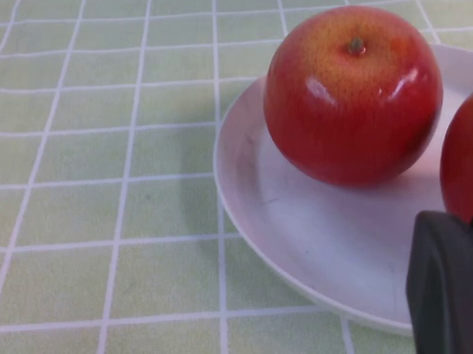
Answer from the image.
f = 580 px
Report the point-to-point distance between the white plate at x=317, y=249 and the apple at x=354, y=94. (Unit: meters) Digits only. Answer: 0.072
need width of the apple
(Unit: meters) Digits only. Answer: 0.075
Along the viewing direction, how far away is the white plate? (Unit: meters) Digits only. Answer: 0.256
